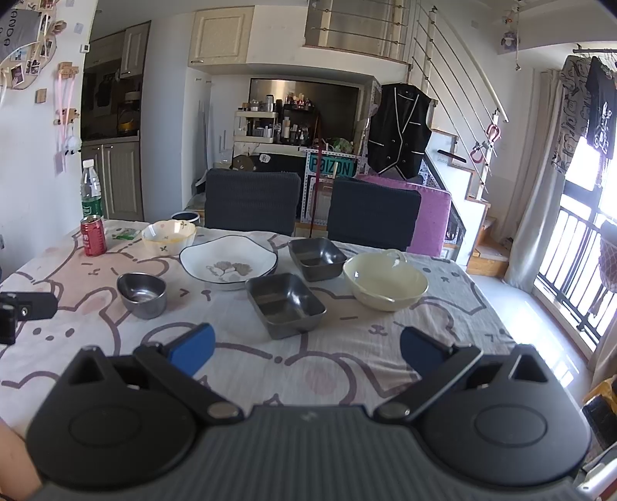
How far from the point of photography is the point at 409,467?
3.9 cm

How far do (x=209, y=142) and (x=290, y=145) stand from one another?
0.916 meters

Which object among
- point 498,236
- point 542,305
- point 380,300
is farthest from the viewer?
point 498,236

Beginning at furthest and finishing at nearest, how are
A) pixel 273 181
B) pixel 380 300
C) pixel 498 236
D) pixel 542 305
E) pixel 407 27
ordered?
1. pixel 498 236
2. pixel 542 305
3. pixel 407 27
4. pixel 273 181
5. pixel 380 300

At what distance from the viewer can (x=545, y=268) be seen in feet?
7.222

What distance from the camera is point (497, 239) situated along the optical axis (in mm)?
2751

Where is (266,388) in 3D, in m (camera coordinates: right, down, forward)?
(-0.057, 0.174, 0.366)

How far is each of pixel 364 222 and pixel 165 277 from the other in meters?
0.901

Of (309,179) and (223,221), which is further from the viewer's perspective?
(309,179)

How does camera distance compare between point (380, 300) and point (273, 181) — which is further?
point (273, 181)

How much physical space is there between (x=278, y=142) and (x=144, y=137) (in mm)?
1207

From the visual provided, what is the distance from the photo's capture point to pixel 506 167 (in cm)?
240.4

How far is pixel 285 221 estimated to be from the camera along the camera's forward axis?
3.971ft

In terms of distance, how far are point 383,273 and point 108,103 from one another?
3440 millimetres

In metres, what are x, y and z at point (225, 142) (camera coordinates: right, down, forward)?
(-0.811, -1.175, 2.571)

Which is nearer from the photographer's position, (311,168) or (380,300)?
(380,300)

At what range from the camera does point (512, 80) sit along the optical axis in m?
1.963

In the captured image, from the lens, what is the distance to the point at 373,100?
1.860 meters

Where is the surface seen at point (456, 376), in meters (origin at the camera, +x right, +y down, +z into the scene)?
(0.040, 0.031, 0.065)

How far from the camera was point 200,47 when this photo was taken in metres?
1.667

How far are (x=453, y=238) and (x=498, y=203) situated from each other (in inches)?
36.35

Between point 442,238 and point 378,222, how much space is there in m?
1.142

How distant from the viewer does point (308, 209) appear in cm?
231.9
